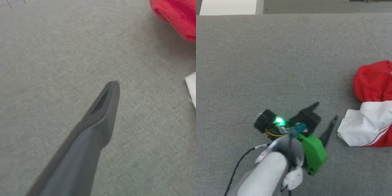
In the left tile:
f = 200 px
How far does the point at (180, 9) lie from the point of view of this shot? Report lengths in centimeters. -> approx. 16.3 cm
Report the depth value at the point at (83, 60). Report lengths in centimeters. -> approx. 20.0 cm
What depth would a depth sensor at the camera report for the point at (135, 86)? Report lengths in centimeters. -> approx. 17.5 cm
